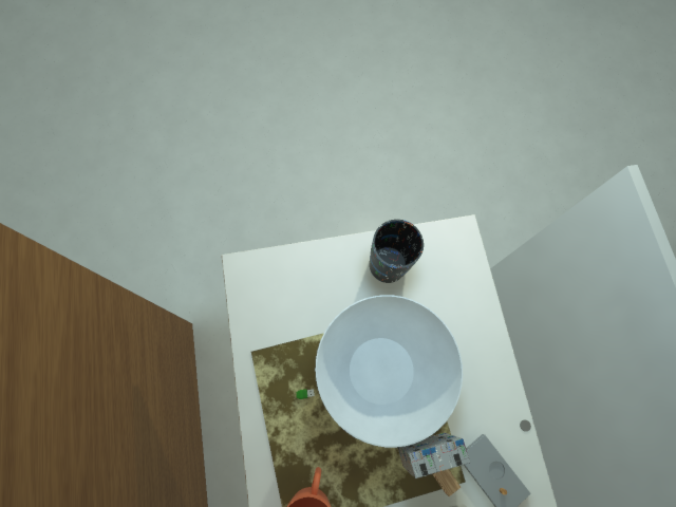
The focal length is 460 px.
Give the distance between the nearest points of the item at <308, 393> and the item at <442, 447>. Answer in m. About 0.166 meters
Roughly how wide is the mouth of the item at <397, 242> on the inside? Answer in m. About 0.079 meters
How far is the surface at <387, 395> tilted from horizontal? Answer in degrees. About 0 degrees
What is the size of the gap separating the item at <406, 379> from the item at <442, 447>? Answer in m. About 0.011 meters
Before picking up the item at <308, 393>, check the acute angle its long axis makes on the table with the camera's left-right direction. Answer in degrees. About 8 degrees
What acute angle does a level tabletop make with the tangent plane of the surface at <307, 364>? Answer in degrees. About 0 degrees
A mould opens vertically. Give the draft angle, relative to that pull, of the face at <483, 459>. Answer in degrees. About 89 degrees
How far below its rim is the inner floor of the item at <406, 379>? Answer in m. About 0.104 meters
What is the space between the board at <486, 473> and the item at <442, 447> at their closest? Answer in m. About 0.011 meters
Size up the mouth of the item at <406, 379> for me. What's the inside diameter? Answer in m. About 0.231 meters
